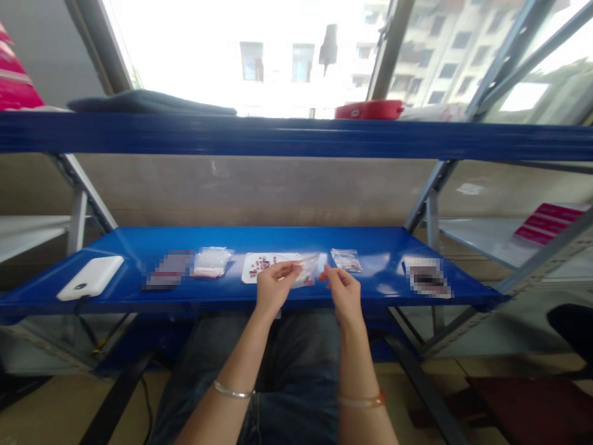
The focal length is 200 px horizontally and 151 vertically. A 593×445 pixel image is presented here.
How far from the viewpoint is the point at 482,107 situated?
554mm

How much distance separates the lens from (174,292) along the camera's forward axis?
45.2 centimetres

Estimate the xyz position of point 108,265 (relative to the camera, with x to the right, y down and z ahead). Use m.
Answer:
(-0.471, 0.144, 0.459)

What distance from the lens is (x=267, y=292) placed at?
313mm

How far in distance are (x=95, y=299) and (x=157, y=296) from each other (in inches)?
4.37

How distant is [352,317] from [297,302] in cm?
37.1

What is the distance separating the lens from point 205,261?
0.49 metres

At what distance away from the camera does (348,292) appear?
331mm

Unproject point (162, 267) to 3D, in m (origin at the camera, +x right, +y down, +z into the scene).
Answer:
(-0.334, 0.149, 0.467)

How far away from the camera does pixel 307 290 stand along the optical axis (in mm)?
413

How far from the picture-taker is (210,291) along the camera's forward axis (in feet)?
1.50

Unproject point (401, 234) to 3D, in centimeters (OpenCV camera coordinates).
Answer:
(42.9, 6.9, 84.8)

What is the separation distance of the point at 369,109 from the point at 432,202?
61.9 cm

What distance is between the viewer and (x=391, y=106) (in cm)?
24.5

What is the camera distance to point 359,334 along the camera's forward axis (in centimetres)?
29.9

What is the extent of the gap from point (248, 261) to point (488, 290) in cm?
59.7
